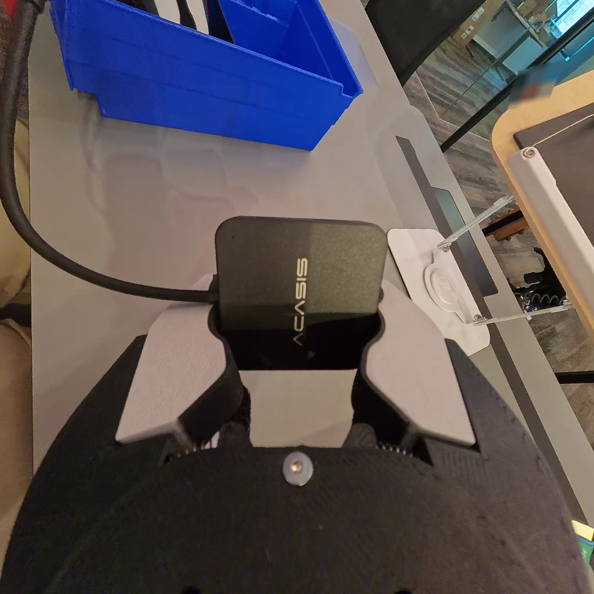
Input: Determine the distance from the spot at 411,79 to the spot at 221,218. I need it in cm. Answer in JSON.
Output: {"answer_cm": 373.0}
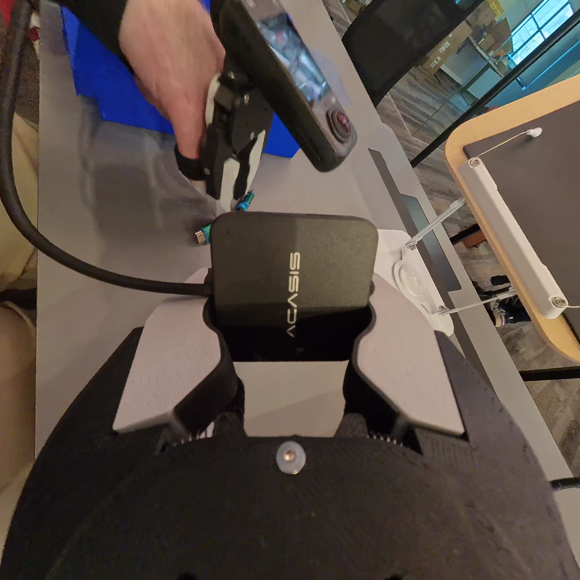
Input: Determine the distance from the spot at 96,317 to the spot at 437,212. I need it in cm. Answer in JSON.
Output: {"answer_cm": 287.7}
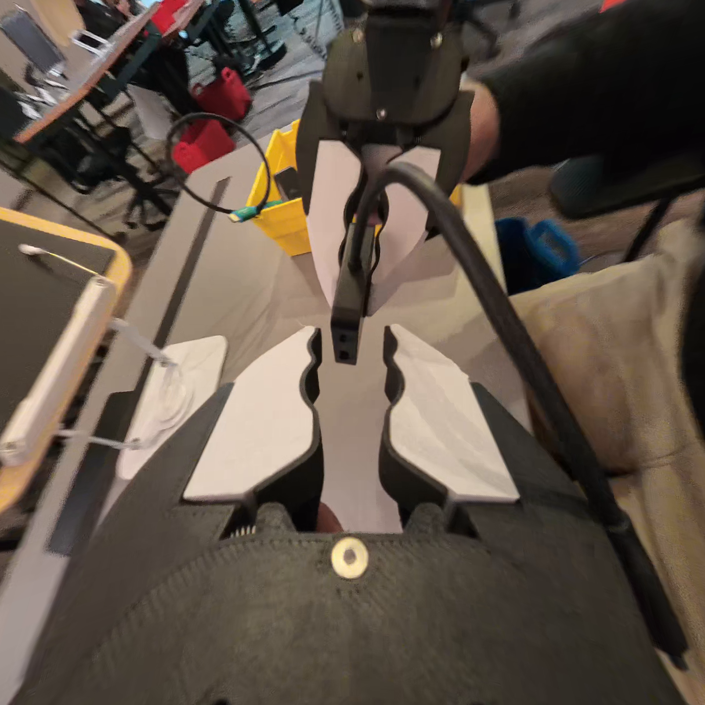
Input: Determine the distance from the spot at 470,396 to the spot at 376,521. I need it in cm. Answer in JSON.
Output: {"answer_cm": 25.0}
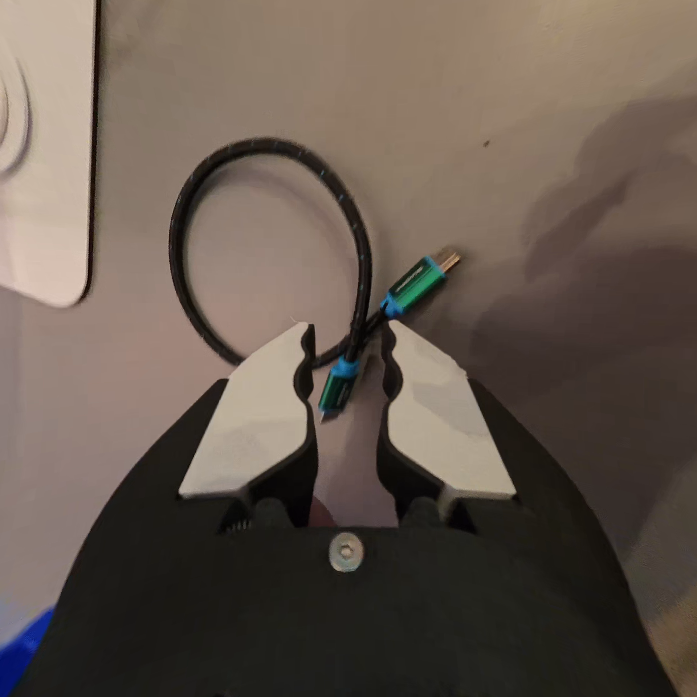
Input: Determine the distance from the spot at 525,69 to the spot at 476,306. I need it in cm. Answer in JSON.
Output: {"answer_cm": 10.2}
